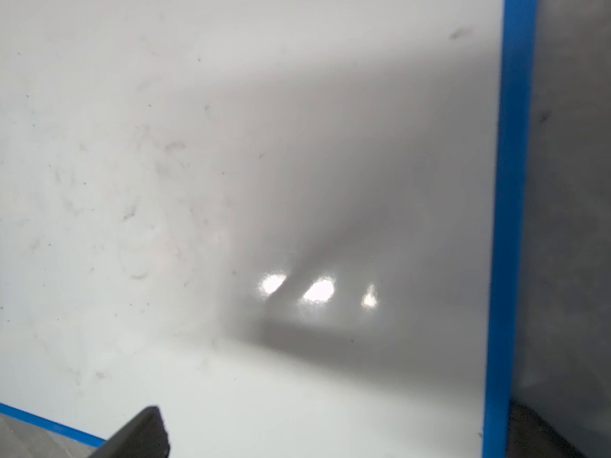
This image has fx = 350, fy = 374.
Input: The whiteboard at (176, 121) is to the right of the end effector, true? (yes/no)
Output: No.
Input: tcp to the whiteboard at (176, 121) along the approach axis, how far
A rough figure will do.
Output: Close to 0.05 m.
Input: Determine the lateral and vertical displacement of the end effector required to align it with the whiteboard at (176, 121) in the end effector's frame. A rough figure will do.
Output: The gripper should go 0.05 m to the left and 0.07 m up.
